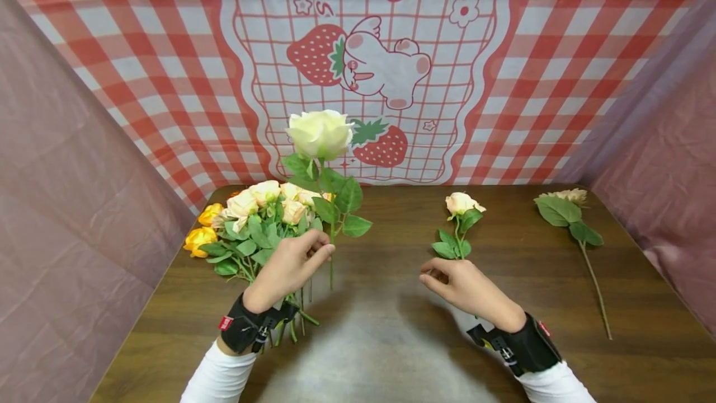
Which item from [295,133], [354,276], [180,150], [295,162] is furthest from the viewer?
[180,150]

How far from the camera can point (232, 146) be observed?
0.645 m

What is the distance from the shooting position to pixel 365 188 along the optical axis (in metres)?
0.767

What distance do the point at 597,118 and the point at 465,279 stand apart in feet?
1.655

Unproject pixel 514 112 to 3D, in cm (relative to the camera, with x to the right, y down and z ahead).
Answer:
(33.3, -19.9, 55.4)

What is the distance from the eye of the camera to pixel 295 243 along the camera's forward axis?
0.371 meters

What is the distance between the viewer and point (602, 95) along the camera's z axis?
53.0 centimetres

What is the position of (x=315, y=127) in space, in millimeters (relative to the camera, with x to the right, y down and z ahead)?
(-39, -86, 288)

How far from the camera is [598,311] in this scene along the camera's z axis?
490 millimetres

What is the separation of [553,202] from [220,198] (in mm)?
833

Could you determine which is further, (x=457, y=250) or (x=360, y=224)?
(x=457, y=250)

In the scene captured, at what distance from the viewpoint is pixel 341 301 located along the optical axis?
1.728 ft

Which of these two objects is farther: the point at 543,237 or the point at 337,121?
the point at 543,237

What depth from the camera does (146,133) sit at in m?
0.567

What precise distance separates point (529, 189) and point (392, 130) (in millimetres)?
428

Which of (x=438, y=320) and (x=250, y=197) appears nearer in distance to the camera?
(x=438, y=320)

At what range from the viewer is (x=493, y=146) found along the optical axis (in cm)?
62.0

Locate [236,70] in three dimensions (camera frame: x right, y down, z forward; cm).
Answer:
(-21.1, -26.3, 49.5)

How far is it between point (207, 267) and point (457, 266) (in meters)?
0.499

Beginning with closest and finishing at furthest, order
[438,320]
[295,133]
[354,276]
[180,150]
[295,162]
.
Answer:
[295,133] → [295,162] → [438,320] → [354,276] → [180,150]

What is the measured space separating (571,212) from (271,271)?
63.2cm

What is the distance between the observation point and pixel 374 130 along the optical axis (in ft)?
1.984

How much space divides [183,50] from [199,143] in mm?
229
